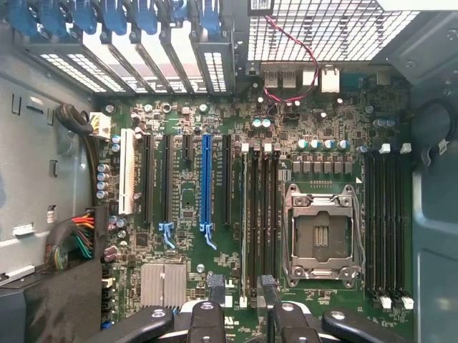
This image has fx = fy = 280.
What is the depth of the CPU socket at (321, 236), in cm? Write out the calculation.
Physical size ~ 8.4 cm
Edge pixels: (321, 194), (321, 279)
Size in pixels = 279 - 194 = 85 px
Distance = focal length * physical size / size in pixels = 280 * 8.4 / 85 = 27.7 cm
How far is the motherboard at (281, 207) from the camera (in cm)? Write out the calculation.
Physical size ~ 30.6 cm
Edge pixels: (110, 213), (410, 204)
Size in pixels = sqrt((410 - 110)**2 + (213 - 204)**2) = 300 px
Distance = focal length * physical size / size in pixels = 280 * 30.6 / 300 = 28.6 cm
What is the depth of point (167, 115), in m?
0.296
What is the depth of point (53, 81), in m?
0.234
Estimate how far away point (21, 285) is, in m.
0.183
